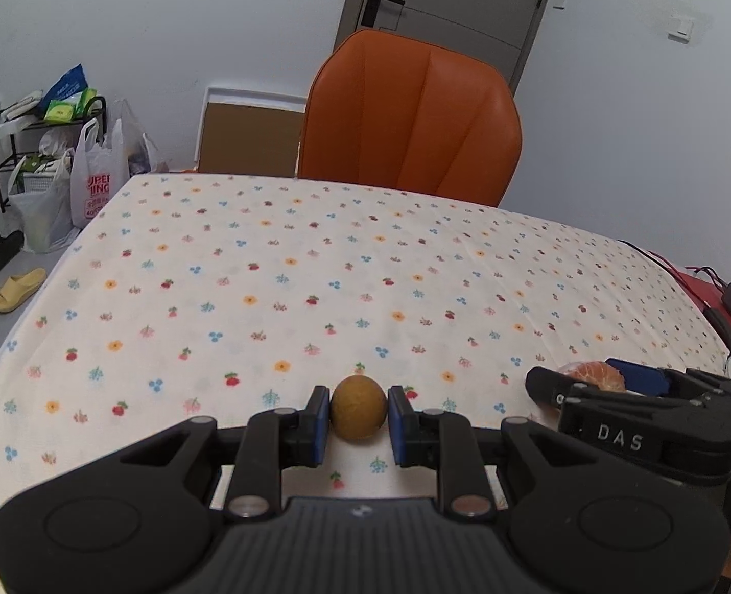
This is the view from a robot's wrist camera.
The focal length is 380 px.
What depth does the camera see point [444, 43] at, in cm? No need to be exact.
roughly 140 cm
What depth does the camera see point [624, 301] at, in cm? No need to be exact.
roughly 33 cm
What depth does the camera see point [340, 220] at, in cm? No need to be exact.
roughly 30 cm
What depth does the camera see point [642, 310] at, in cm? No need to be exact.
roughly 33 cm
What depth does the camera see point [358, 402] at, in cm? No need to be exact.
roughly 15 cm
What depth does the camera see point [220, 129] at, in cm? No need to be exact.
roughly 139 cm
